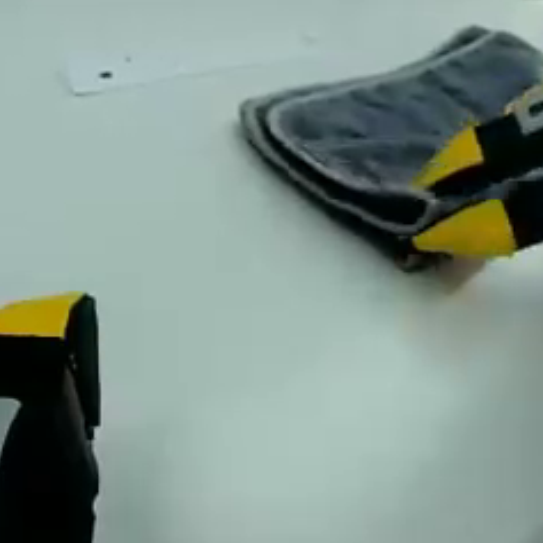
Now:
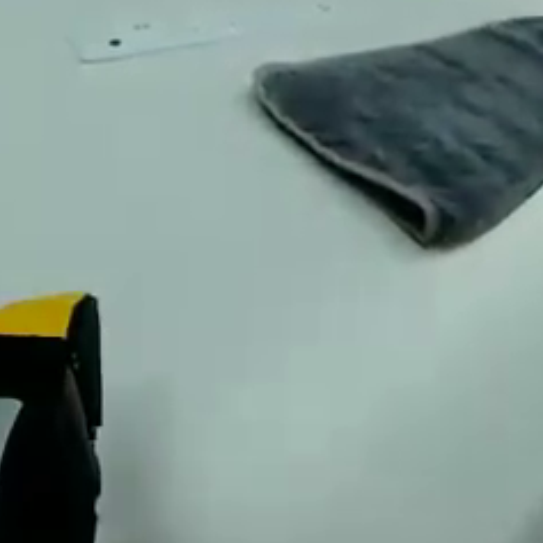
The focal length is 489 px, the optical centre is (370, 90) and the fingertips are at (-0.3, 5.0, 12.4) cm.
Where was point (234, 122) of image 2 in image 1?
[220, 154]
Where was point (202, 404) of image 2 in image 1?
[198, 426]
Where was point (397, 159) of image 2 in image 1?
[382, 187]
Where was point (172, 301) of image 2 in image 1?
[165, 327]
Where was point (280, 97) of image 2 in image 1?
[266, 129]
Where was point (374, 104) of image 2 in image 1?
[359, 133]
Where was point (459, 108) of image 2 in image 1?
[442, 136]
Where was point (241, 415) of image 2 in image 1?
[236, 436]
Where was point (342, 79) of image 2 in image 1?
[327, 108]
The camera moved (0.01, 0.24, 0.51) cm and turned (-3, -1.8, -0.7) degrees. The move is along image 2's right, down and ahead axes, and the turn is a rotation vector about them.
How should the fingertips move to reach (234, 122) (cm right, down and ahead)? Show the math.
Same point in image 1: (220, 154)
Lens distortion: small
Without the rotation = (220, 154) rotated by (3, 1.8, 0.7) degrees = (237, 126)
Disparity in y = 126 - 122 = 4 px, too small to triangulate
Estimated depth ≈ 28.5 cm
Right of the camera ≈ -8.1 cm
Down from the camera ≈ 1.9 cm
Offset = (right, down, depth) - fingertips = (-8.1, 1.9, 28.5) - (-0.3, 5.0, 12.4) = (-7.8, -3.1, 16.1) cm
Would closing now pinch that exact spot? no
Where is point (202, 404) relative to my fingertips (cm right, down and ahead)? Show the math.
Same point in image 1: (198, 426)
Lens distortion: too large to triangulate
Estimated depth ≈ 13.3 cm
Right of the camera ≈ -5.7 cm
Down from the camera ≈ 10.6 cm
Offset = (right, down, depth) - fingertips = (-5.7, 10.6, 13.3) - (-0.3, 5.0, 12.4) = (-5.4, 5.6, 0.9) cm
Would closing now pinch that exact spot? no
